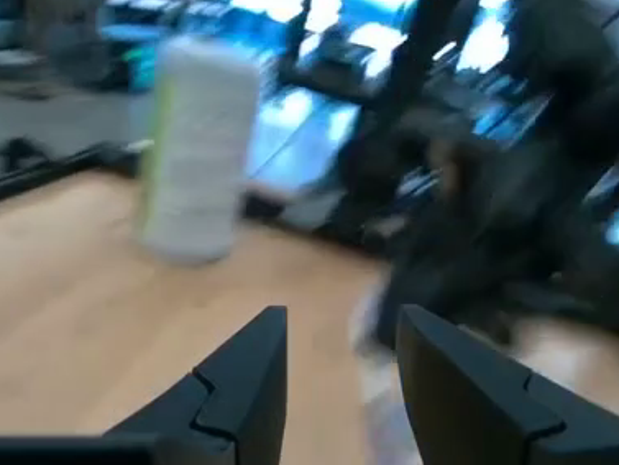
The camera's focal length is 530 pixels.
Input: Robot, how far are your fingertips from the tall white container @ (207,91)? A rough figure will do.
Output: The tall white container @ (207,91) is located 41 centimeters from the end effector's fingertips.
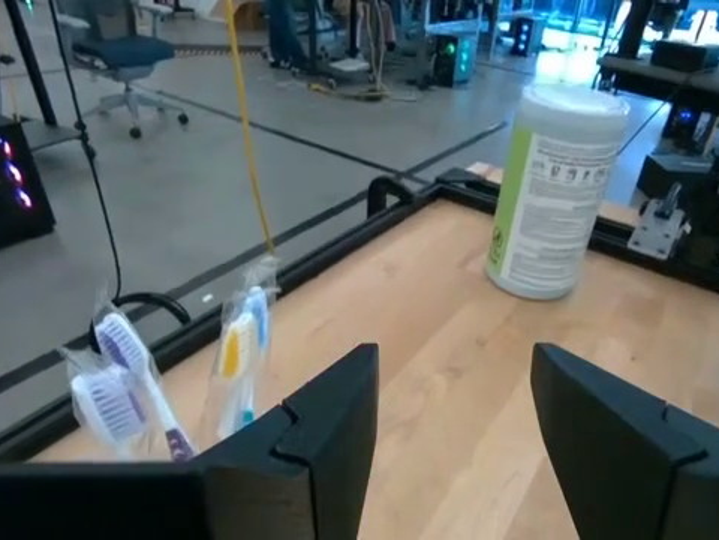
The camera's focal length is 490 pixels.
Input: Robot, how far are your fingertips from the toothbrush @ (123,347)? A rough figure will do.
Output: The toothbrush @ (123,347) is located 19 centimeters from the end effector's fingertips.
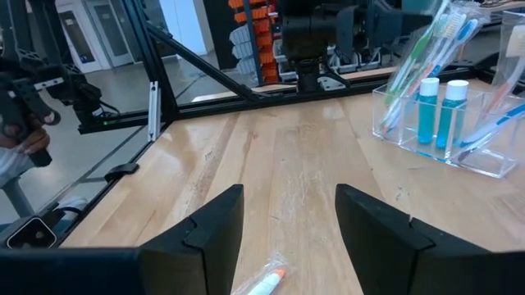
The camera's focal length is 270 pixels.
Input: Robot, how far are your fingertips from the toothbrush @ (474,142)? A rough figure will do.
Output: The toothbrush @ (474,142) is located 33 centimeters from the end effector's fingertips.
